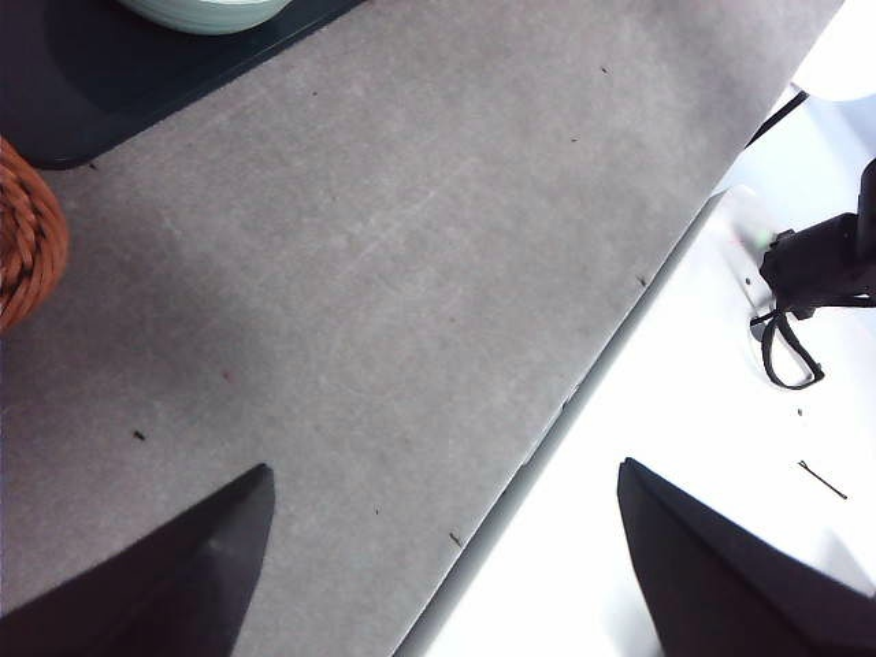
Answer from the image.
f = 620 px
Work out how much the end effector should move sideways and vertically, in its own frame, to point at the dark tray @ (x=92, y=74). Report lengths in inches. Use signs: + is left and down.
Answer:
[6.5, -3.2]
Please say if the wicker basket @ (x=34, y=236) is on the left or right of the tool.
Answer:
left
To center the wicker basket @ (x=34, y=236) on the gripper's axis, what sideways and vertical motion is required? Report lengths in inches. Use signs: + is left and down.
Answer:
[5.5, -1.1]
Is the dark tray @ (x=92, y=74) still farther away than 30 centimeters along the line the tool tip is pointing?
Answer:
No
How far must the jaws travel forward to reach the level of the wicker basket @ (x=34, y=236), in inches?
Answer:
4.0
